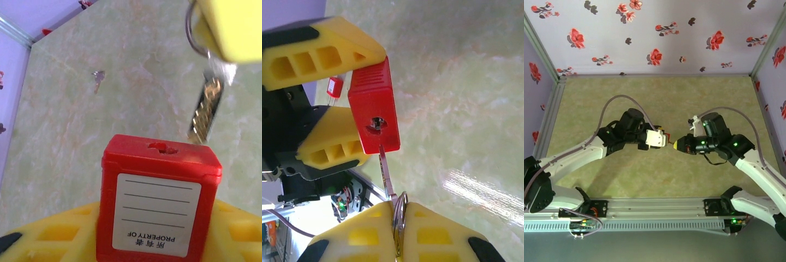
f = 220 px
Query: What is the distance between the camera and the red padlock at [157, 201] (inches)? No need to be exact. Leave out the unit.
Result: 3
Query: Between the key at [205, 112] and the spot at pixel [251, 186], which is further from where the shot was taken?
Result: spot at pixel [251, 186]
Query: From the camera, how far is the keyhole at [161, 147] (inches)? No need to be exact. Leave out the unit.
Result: 3
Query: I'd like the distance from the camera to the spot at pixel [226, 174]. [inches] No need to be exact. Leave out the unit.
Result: 10
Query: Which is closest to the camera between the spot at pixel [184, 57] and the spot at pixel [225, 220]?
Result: spot at pixel [225, 220]
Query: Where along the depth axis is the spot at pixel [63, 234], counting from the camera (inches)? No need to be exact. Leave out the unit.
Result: 3
